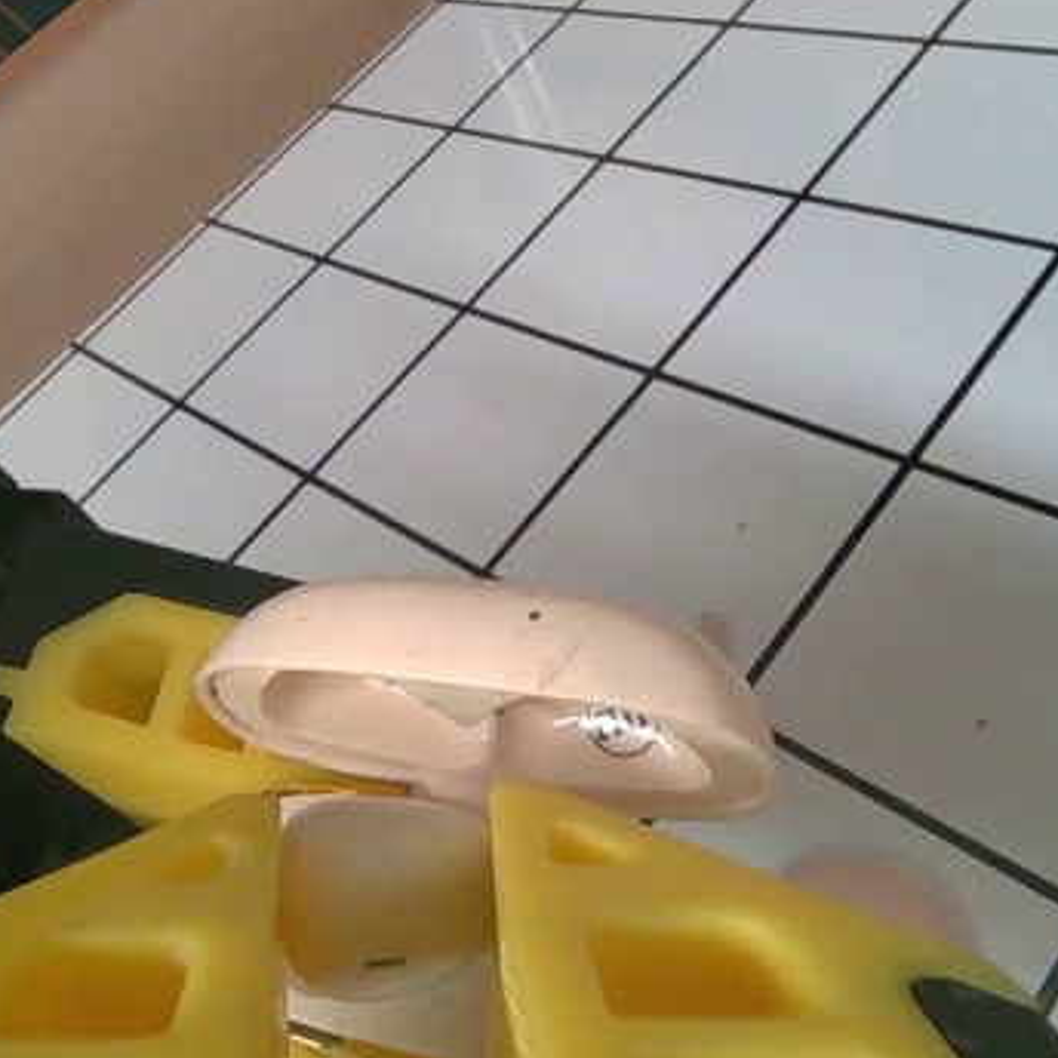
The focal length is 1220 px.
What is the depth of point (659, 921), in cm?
7.0
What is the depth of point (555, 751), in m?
0.11
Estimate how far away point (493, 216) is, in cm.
55.6
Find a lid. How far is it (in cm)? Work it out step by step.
Pixel: (450, 690)
Edge pixels: (201, 669), (759, 715)
Apparent size = √((759 − 201)² + (715 − 669)²) = 560 px
Physical size ≈ 4.9 cm
Depth = focal length × physical size ÷ apparent size = 1220 × 4.9 ÷ 560 = 10.7 cm
